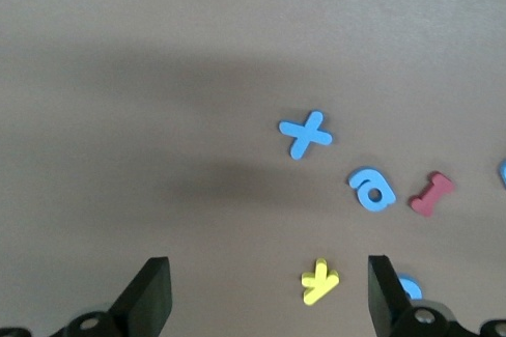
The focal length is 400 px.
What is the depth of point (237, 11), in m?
0.271
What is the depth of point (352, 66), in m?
0.276
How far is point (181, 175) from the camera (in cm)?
29.7
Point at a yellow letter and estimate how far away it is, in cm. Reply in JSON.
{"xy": [319, 284], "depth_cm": 30.4}
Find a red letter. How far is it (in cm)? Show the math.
Location: (429, 194)
Opposite edges: (415, 210), (446, 177)
Apparent span = √((446 − 415)² + (210 − 177)²) = 45 px
Physical span ≈ 3.3 cm
Depth = focal length × physical span ÷ apparent span = 400 × 3.3 ÷ 45 = 29.3 cm
